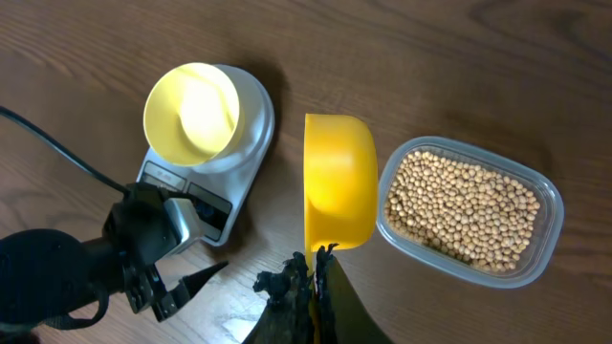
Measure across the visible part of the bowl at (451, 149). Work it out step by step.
True size ≈ 12.2 cm
Edge pixels: (444, 270), (491, 152)
Size in pixels = sqrt((491 - 444)^2 + (270 - 152)^2) = 127 px
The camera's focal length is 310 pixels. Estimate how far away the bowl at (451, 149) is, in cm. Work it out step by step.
Distance = focal length * true size / size in pixels = 310 * 12.2 / 127 = 29.8 cm
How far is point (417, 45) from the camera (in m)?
0.390
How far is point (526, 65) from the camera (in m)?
0.362
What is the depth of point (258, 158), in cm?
39.0
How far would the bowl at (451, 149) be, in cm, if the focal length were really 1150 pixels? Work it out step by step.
Distance = focal length * true size / size in pixels = 1150 * 12.2 / 127 = 110.5 cm
